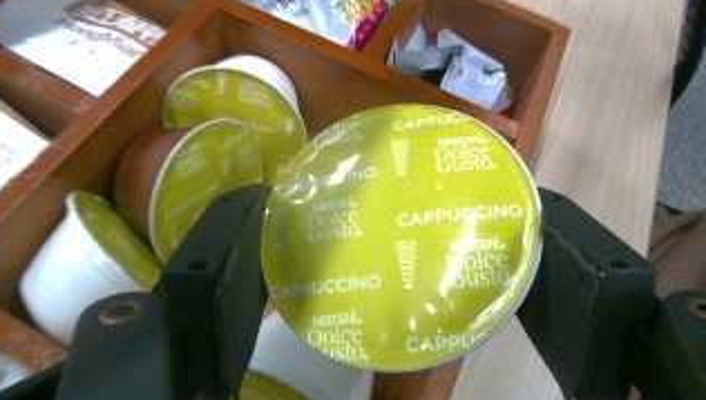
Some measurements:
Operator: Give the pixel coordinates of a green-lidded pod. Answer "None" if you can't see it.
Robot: x=403, y=242
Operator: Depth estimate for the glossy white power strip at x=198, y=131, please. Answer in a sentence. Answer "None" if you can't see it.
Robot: None
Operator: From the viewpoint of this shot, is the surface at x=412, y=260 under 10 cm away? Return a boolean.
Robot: True
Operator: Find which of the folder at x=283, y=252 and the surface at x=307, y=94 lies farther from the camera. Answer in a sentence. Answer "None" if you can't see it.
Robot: None
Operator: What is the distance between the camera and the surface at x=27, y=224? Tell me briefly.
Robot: Approximately 13.5 cm.
